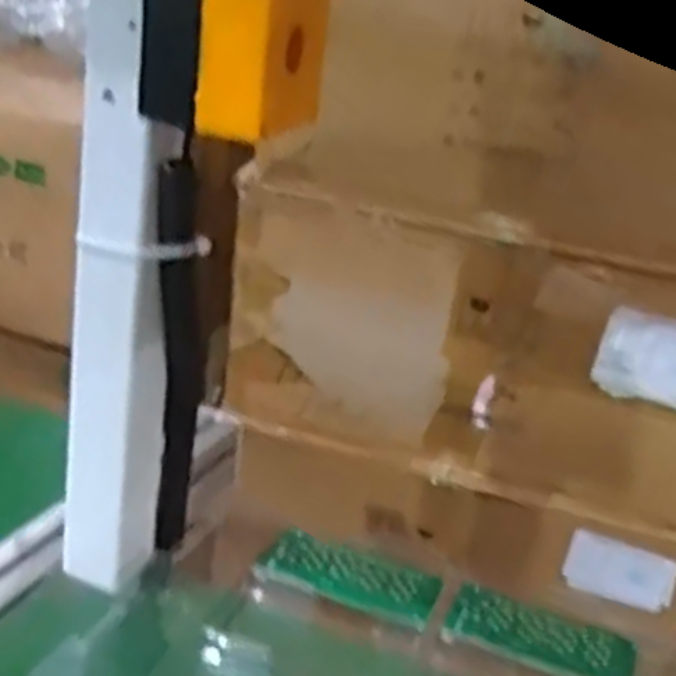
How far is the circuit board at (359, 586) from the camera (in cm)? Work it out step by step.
Opposite edges: (263, 552), (432, 609)
Real size ≈ 10.9 cm
Size in the image = √((432 - 263)² + (609 - 552)²) = 178 px
Focal length ≈ 1090 px
Depth = focal length · real size / size in the image = 1090 · 10.9 / 178 = 66.7 cm
